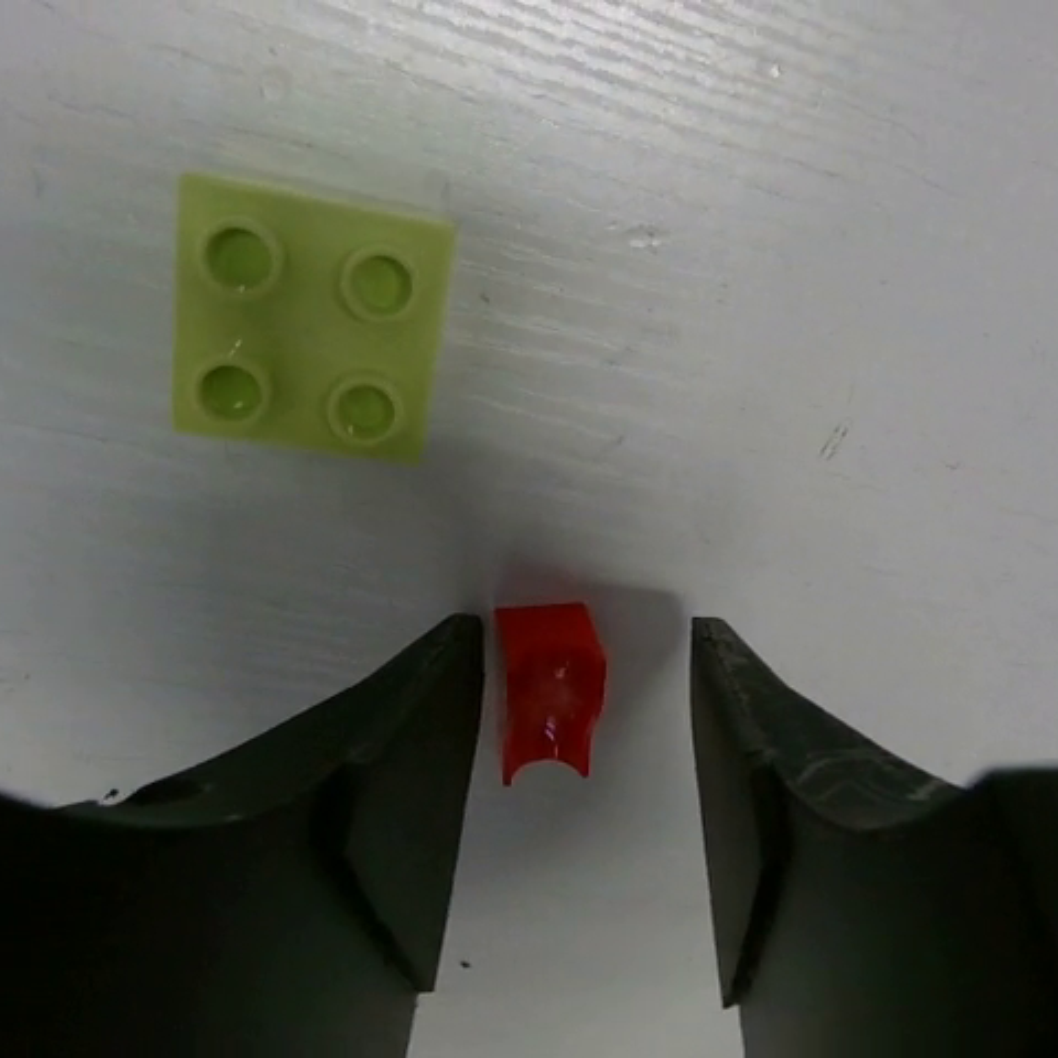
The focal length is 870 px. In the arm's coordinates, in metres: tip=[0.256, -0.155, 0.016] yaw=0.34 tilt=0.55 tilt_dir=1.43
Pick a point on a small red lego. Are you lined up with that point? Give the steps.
Small red lego: pixel (554, 660)
Going straight down, the gripper lands at: (582, 634)
Error right in the picture ≈ -0.007 m
Error up in the picture ≈ -0.001 m
Picture right, in the arm's axes = (cos(yaw), sin(yaw)) = (cos(0.34), sin(0.34)) = (0.943, 0.333)
Picture up, in the arm's axes = (-sin(yaw), cos(yaw)) = (-0.333, 0.943)
Move = error right × picture right + error up × picture up = -0.007 × (0.943, 0.333) + (-0.001) × (-0.333, 0.943) = (-0.006, -0.003) m
New position = tip + move = (0.256, -0.155) + (-0.006, -0.003) = (0.250, -0.158) m
Length of the move = √((-0.006)² + (-0.003)²) = 0.007 m
Lined up (within 0.02 m)? 0.007 < 0.02, so yes
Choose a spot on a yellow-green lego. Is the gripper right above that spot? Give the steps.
Yellow-green lego: pixel (309, 298)
Going straight down, the gripper lands at: (582, 634)
Error right in the picture ≈ -0.038 m
Error up in the picture ≈ 0.059 m
Picture right, in the arm's axes = (cos(yaw), sin(yaw)) = (cos(0.34), sin(0.34)) = (0.943, 0.333)
Picture up, in the arm's axes = (-sin(yaw), cos(yaw)) = (-0.333, 0.943)
Move = error right × picture right + error up × picture up = -0.038 × (0.943, 0.333) + 0.059 × (-0.333, 0.943) = (-0.055, 0.043) m
New position = tip + move = (0.256, -0.155) + (-0.055, 0.043) = (0.201, -0.112) m
Length of the move = √((-0.055)² + 0.043²) = 0.070 m
Lined up (within 0.02 m)? 0.070 ≥ 0.02, so no
